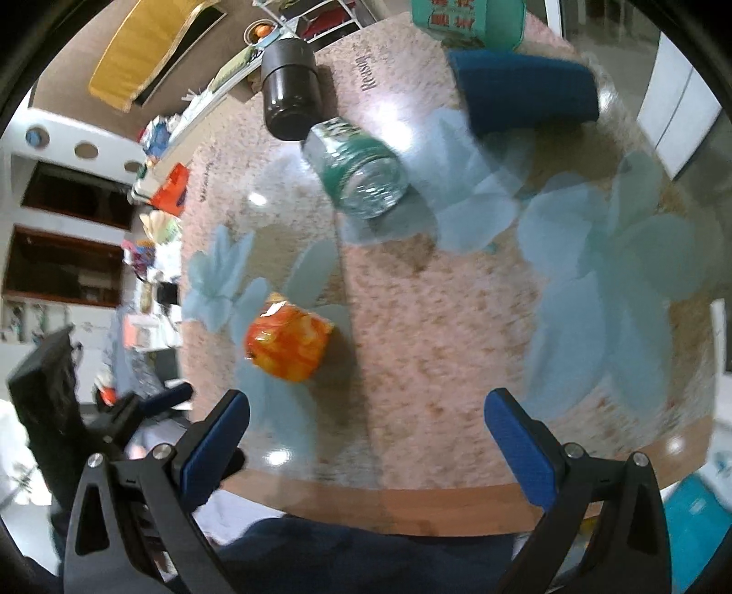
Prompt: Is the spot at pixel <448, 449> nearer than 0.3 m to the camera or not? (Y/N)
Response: Y

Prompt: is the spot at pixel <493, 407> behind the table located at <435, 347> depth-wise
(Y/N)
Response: N

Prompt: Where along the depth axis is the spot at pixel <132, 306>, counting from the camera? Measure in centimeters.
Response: 129.4 cm

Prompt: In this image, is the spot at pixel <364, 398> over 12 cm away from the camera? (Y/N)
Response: Y

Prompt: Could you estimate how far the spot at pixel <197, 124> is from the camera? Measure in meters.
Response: 1.357 m

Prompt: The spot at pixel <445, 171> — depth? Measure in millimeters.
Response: 208 mm

